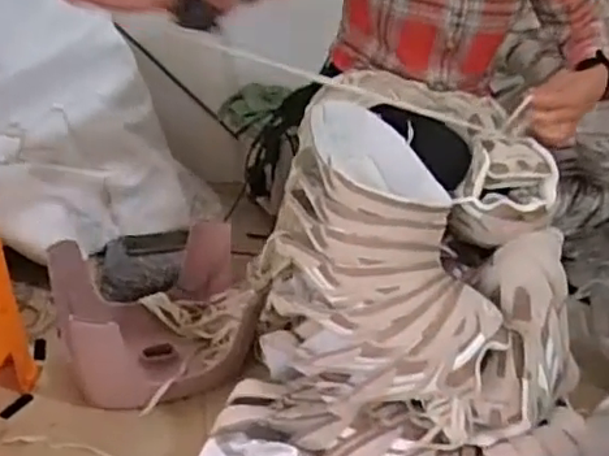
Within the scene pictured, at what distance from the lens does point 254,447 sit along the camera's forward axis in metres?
0.944

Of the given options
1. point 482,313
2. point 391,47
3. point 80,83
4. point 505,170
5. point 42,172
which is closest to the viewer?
point 482,313

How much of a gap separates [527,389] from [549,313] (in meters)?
0.104

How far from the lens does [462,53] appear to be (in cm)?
110.1

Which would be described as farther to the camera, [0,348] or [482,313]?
[0,348]

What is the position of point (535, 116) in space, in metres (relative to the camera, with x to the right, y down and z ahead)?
(0.321, -0.156, 1.011)

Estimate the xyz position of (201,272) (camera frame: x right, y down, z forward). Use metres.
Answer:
(-0.175, 0.075, 1.244)

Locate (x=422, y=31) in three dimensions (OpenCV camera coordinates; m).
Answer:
(0.176, -0.293, 1.091)

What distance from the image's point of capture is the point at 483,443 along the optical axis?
2.860 feet

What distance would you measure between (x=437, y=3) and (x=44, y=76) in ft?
2.570

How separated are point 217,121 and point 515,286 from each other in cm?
88.8

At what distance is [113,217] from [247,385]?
24.86 inches

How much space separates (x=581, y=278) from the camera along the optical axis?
5.041 feet

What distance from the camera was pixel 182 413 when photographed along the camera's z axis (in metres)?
1.106

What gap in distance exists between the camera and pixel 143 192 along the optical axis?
1495mm

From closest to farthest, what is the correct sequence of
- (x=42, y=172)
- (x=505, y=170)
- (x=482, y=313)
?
(x=482, y=313) < (x=505, y=170) < (x=42, y=172)

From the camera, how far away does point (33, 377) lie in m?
1.116

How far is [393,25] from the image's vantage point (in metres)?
1.100

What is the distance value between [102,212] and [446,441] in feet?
2.622

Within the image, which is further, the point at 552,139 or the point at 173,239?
the point at 173,239

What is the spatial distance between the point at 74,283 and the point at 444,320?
610 mm

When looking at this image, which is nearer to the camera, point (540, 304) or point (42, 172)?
point (540, 304)

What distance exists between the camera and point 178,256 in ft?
4.448
